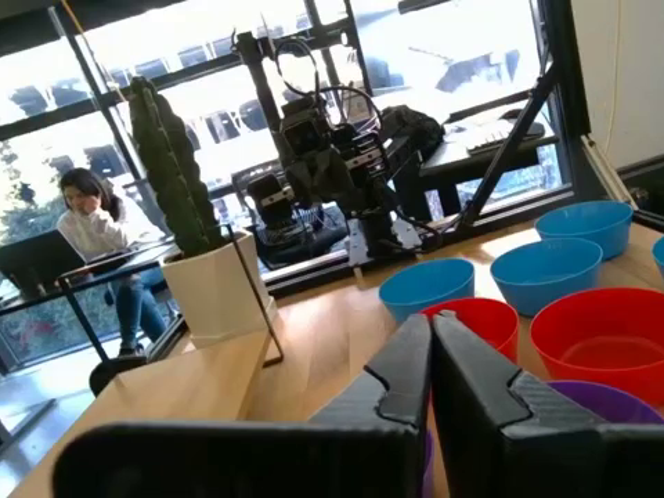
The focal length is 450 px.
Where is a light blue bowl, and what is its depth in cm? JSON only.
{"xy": [548, 269], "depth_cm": 54.2}
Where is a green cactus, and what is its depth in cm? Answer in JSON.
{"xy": [161, 140], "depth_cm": 56.7}
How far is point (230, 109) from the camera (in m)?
3.06
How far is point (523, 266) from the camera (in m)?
0.54
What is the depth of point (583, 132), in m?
0.73
